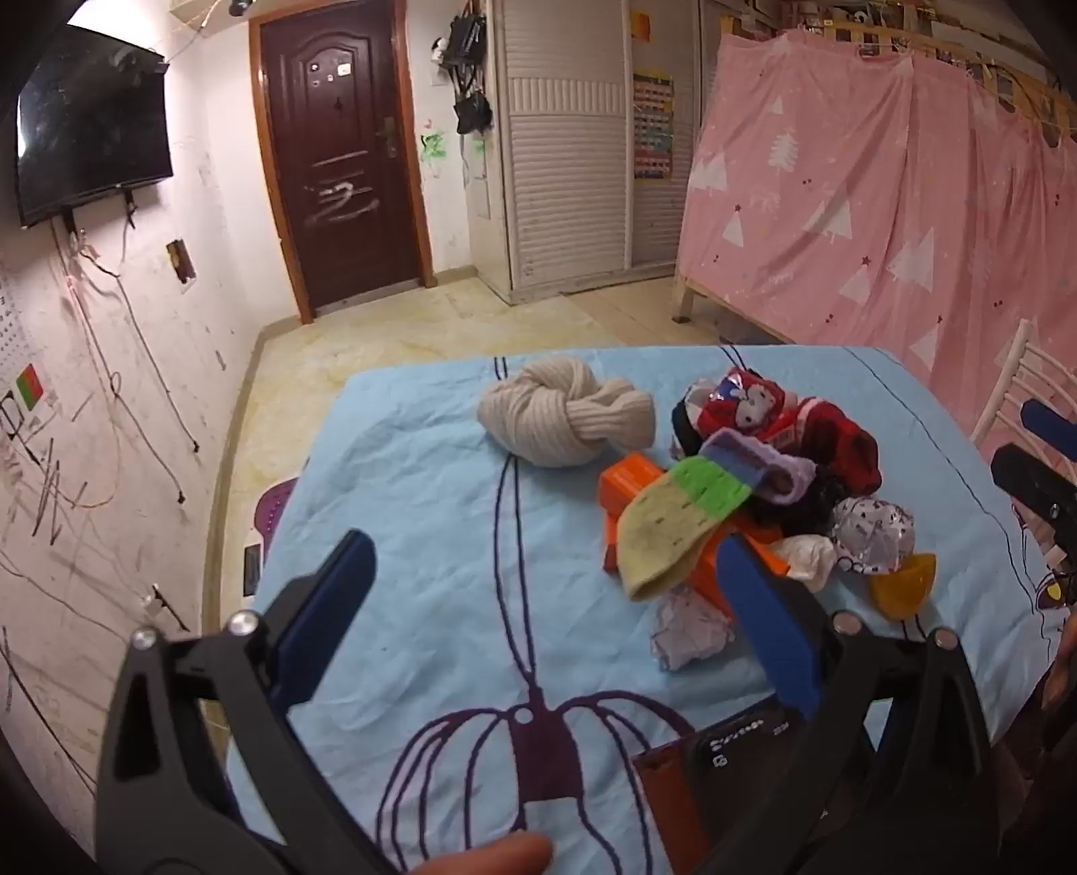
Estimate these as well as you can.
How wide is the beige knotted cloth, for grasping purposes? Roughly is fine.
about 9 centimetres
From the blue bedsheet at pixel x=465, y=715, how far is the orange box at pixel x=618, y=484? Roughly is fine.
about 12 centimetres
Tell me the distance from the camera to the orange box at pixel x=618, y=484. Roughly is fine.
about 18 centimetres
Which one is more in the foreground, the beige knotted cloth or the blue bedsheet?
the blue bedsheet
